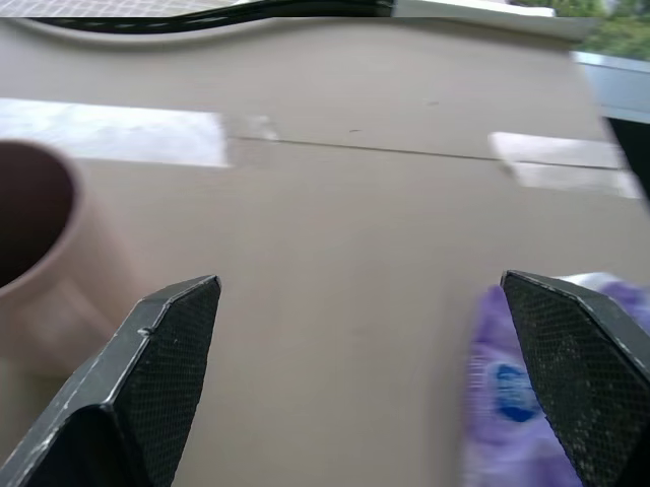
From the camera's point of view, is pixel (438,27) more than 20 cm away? Yes.
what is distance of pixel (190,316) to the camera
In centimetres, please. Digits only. 8.3
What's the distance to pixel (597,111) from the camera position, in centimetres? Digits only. 33.7
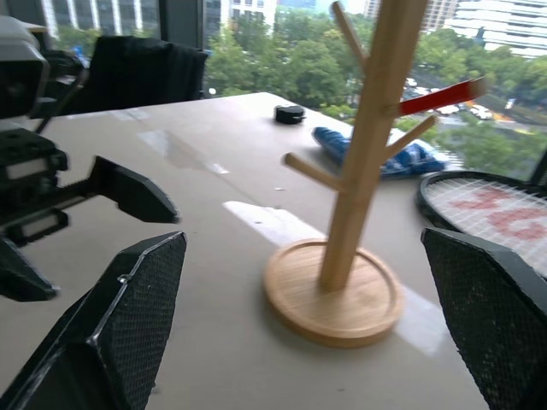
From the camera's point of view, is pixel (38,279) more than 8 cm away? Yes.
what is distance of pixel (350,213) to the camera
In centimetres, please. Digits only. 25.9
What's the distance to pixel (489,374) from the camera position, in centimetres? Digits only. 7.1
